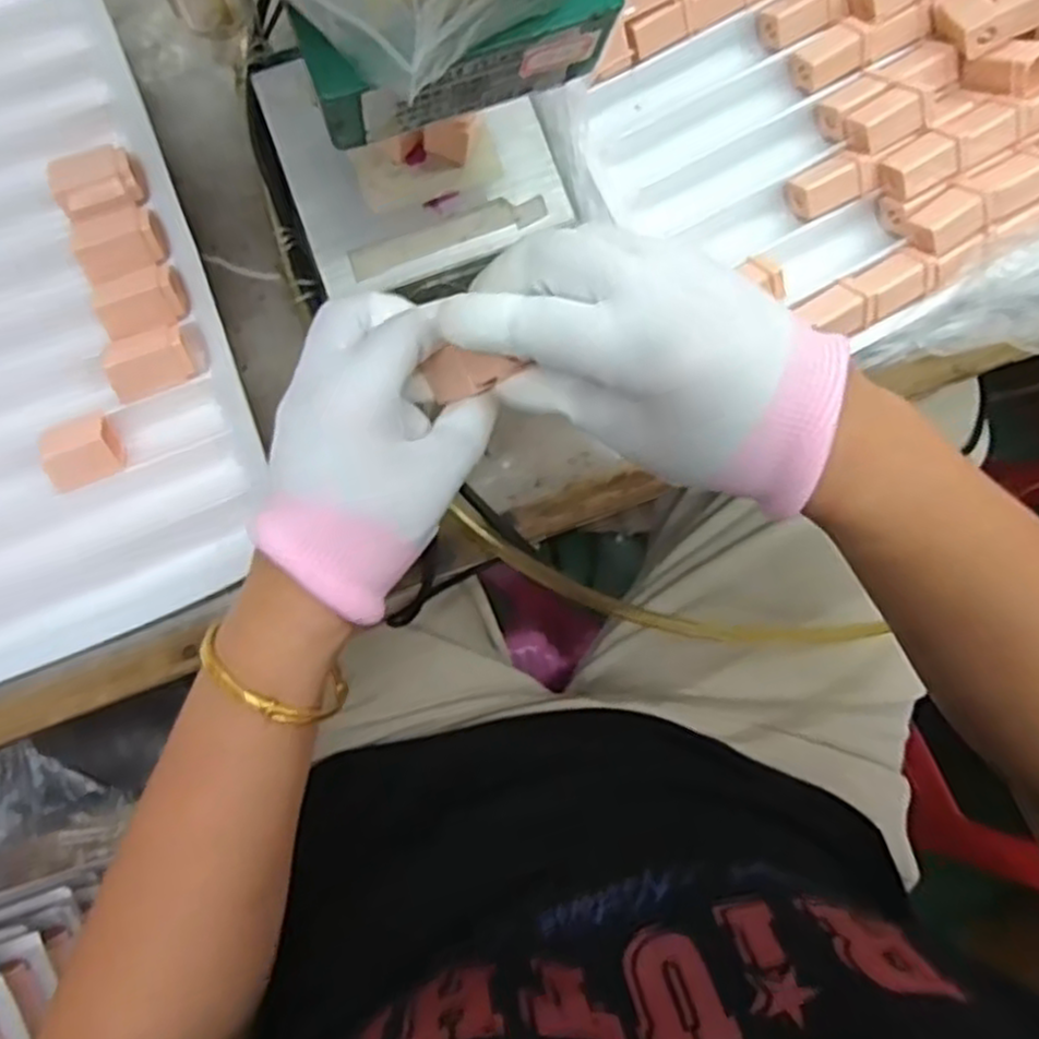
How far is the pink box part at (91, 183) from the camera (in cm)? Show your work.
Edges: (51, 193), (142, 170)
Real size ≈ 4.4 cm
Size in pixels = √((142 − 51)² + (193 − 170)²) = 94 px
Focal length ≈ 810 px
Distance from the camera = focal length × real size / size in pixels = 810 × 4.4 / 94 = 37.9 cm
